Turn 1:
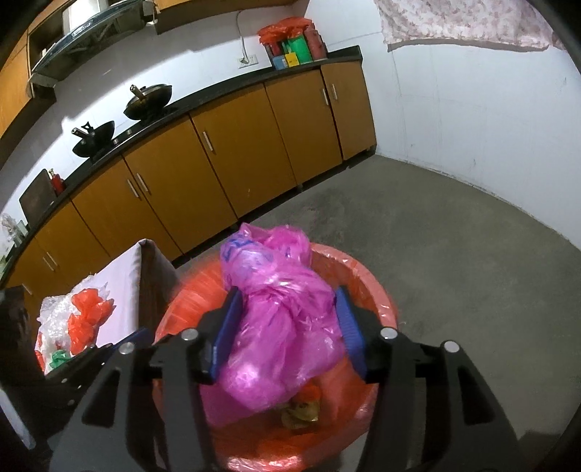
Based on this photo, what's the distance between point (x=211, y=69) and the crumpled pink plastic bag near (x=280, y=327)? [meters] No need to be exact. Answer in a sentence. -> My estimate is 1.75m.
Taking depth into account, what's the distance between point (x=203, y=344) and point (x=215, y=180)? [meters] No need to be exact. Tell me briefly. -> Roughly 1.13m in a straight line.
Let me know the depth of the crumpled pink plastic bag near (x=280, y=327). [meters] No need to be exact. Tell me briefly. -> 0.09m or so.
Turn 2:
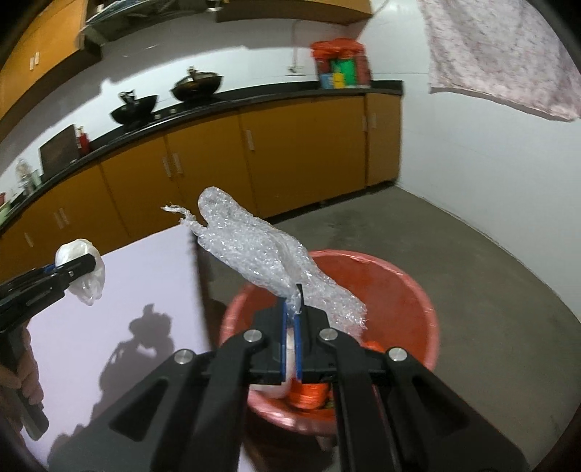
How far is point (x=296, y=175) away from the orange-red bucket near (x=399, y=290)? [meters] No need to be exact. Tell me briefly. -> roughly 1.06m
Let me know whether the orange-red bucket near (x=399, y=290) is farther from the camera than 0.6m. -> no
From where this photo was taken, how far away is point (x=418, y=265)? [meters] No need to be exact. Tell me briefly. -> About 0.94m.
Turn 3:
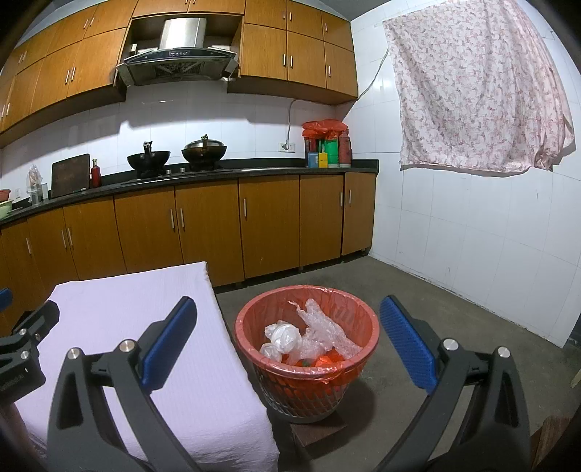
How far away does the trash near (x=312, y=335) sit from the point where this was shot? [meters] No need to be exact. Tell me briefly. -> Estimated at 0.42m.
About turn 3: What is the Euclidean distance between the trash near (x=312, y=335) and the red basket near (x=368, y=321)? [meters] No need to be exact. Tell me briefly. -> Close to 0.12m.
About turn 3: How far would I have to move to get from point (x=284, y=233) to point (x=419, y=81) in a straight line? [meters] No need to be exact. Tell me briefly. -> Straight line: 1.52m.
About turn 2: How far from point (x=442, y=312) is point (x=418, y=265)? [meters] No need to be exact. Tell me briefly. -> approx 0.29m
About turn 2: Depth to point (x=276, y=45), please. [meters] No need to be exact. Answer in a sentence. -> It's 1.22m away.
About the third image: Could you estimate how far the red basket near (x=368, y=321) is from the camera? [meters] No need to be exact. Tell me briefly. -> About 0.41m.
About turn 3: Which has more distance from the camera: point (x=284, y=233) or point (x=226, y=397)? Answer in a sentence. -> That's point (x=284, y=233).
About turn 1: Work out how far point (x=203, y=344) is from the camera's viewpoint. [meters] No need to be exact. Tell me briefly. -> Estimated at 0.07m.
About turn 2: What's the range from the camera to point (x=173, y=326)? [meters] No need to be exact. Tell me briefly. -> Maybe 0.26m.
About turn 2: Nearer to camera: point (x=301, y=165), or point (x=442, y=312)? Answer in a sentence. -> It looks like point (x=442, y=312) is nearer.
